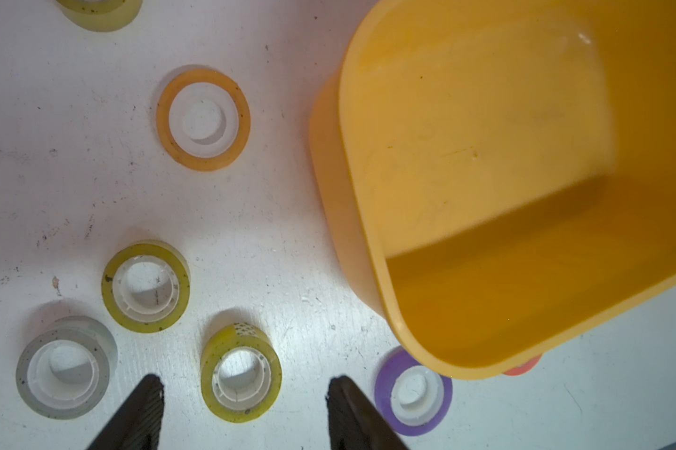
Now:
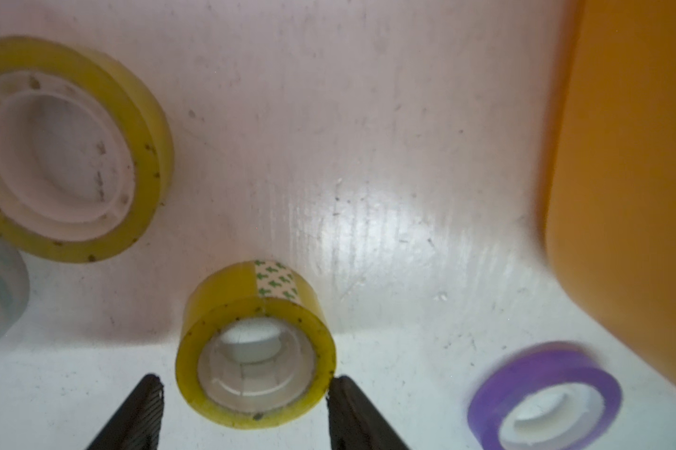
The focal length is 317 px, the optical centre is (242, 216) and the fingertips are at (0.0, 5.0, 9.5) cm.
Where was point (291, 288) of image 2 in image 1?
[252, 331]
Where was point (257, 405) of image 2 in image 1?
[246, 405]
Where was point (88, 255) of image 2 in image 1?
[159, 327]
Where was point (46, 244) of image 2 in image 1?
[141, 325]
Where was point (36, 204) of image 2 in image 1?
[135, 308]
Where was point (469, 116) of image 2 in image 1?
[315, 240]
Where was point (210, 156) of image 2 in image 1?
[207, 275]
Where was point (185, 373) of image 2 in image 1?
[206, 389]
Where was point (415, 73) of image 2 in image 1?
[287, 227]
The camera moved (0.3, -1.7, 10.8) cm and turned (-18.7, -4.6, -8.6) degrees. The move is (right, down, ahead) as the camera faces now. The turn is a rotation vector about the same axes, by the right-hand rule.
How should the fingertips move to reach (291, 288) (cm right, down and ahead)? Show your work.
Match in image 1: (252, 331)
Lens distortion: small, but non-square pixels can throw off triangulation
Depth ≈ 9.2 cm
Right of the camera ≈ 1.4 cm
Down from the camera ≈ 1.9 cm
From the fingertips = (right, down, depth) − fingertips = (1.4, 1.9, 9.2) − (0.0, 5.0, 9.5) = (1.4, -3.1, -0.3) cm
Would closing now pinch that exact spot? no
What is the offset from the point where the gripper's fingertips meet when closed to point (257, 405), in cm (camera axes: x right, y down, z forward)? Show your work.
Match in image 1: (246, 405)
Lens distortion: small
Corrected for the turn = (246, 405) rotated by (18.7, 4.6, 8.6) degrees = (252, 285)
Shift in y = 285 − 405 = -120 px
Pixels from centre = 285 − 216 = 69 px
Depth = (focal length × move down − pixels from centre × move ahead) ÷ shift = (317 × (-1.7) − 69 × 10.8) ÷ (-120) = (-538.9 − 745.2) ÷ (-120) = -1284.1 ÷ (-120) = 10.7 cm
Right of the camera ≈ 0.5 cm
Down from the camera ≈ 6.0 cm
From the fingertips = (right, down, depth) − fingertips = (0.5, 6.0, 10.7) − (0.0, 5.0, 9.5) = (0.5, 1.0, 1.2) cm
Would closing now pinch that exact spot? maybe
